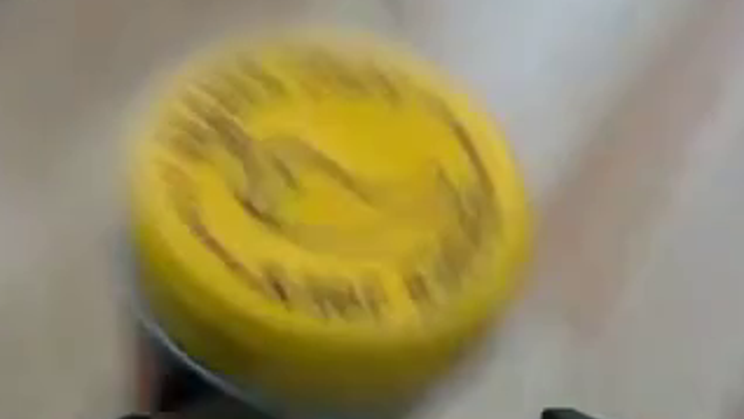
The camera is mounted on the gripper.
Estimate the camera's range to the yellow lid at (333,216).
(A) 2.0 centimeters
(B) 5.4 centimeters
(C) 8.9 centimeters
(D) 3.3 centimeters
C
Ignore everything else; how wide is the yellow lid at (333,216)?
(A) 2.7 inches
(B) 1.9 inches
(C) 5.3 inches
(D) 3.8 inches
B
